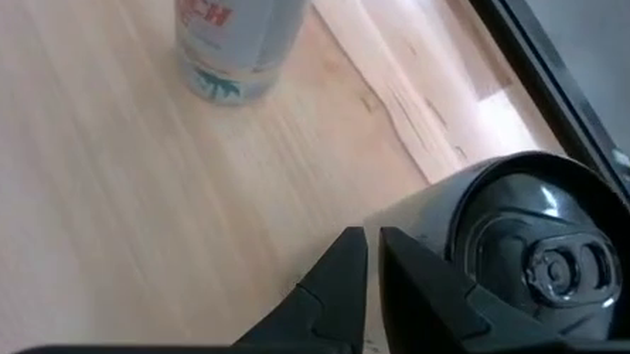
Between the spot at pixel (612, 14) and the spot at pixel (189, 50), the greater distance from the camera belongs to the spot at pixel (612, 14).
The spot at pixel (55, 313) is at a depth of 205 mm.
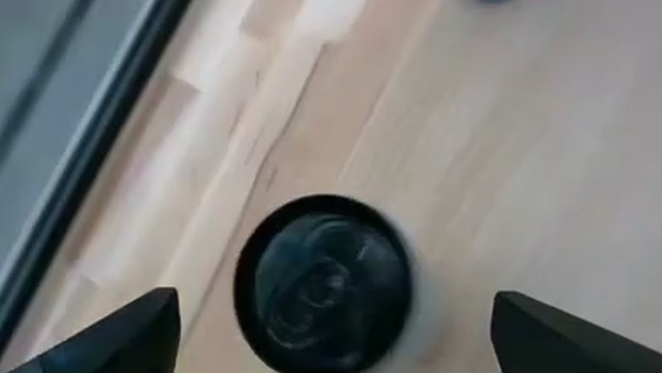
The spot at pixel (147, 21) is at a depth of 439 mm.
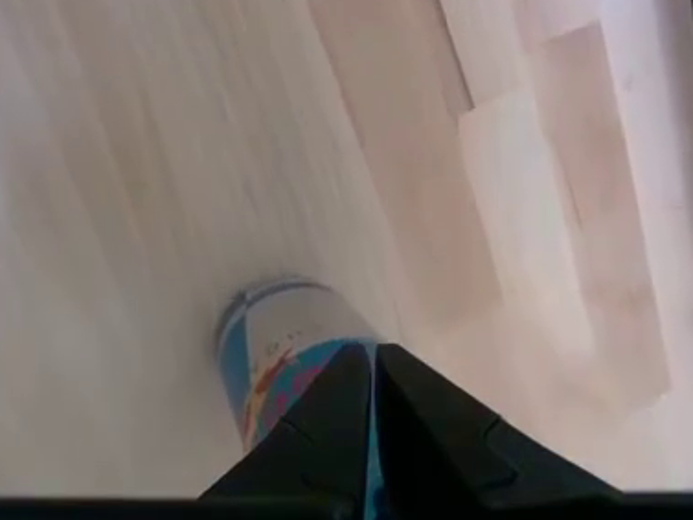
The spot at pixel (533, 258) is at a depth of 306 mm.
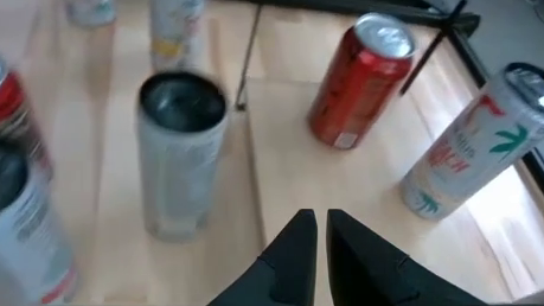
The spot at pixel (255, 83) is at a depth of 424 mm.
